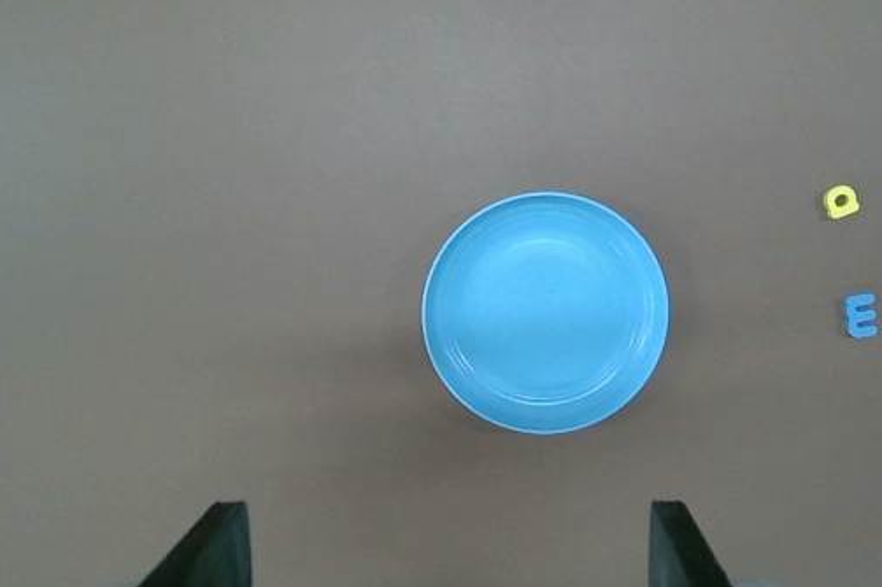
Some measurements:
(1) gripper to the blue plate at pixel (546, 314): go left or go right? Use a full sentence.
Solution: Relative to the gripper, the blue plate at pixel (546, 314) is on the right.
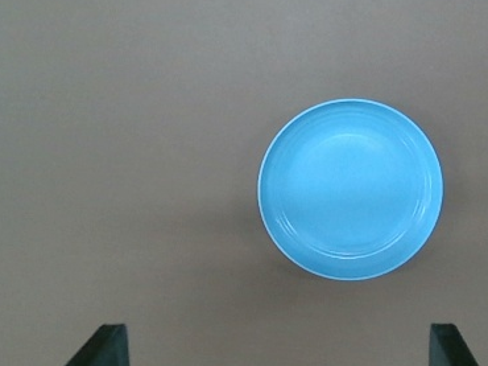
(2) gripper to the blue plate at pixel (351, 189): go left or go right? Use a full sentence.
Solution: Relative to the gripper, the blue plate at pixel (351, 189) is on the right.
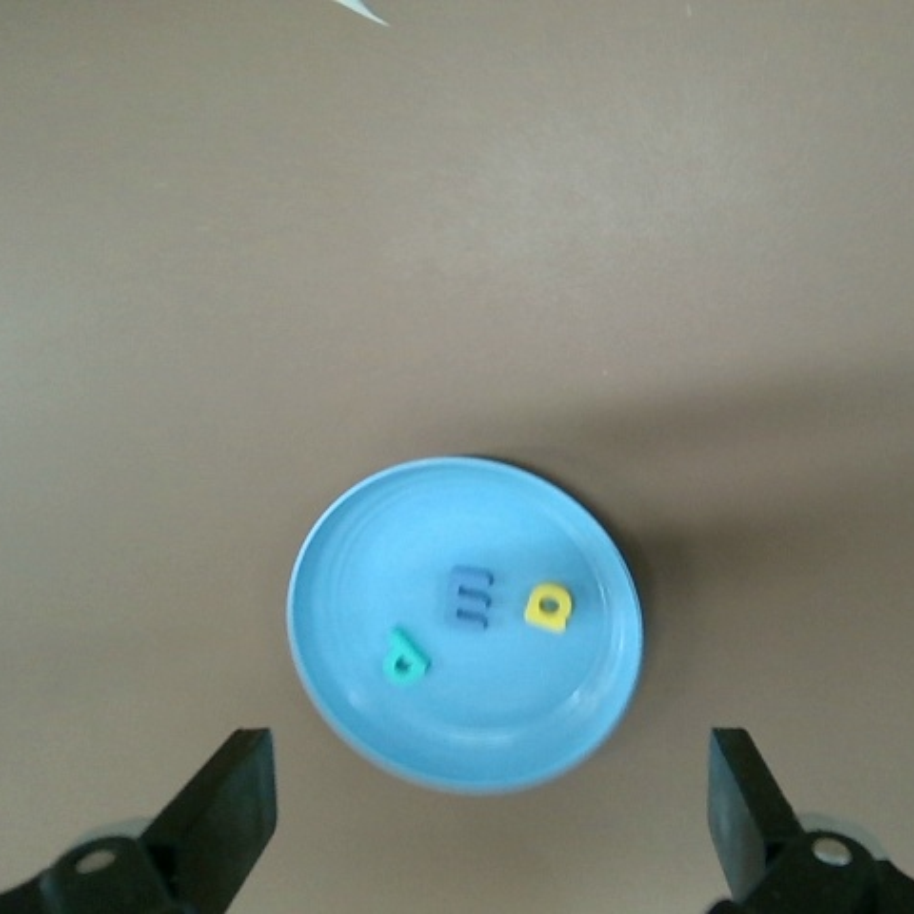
(3) gripper to the blue plate at pixel (336, 572): go left or go right? Use a full sentence.
Solution: Relative to the gripper, the blue plate at pixel (336, 572) is on the left.
